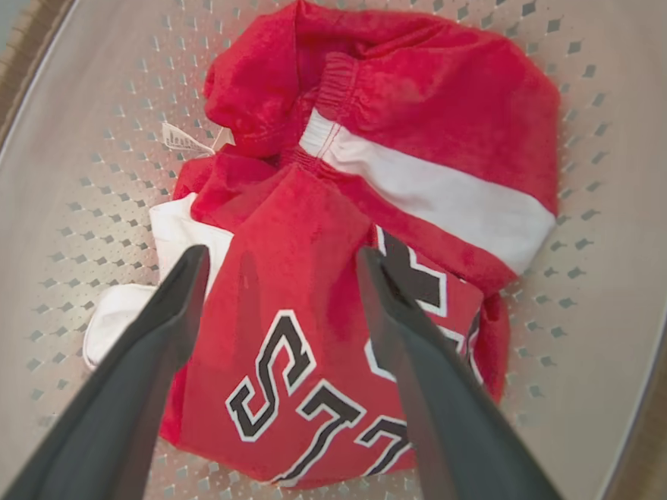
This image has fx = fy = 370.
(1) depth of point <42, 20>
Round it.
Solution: ~11 centimeters
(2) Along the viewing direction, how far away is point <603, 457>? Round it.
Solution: ~14 centimeters
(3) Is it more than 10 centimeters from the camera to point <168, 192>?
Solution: yep
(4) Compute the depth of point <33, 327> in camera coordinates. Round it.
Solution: ~14 centimeters
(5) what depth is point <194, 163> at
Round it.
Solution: ~21 centimeters
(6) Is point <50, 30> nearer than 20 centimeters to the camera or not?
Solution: yep
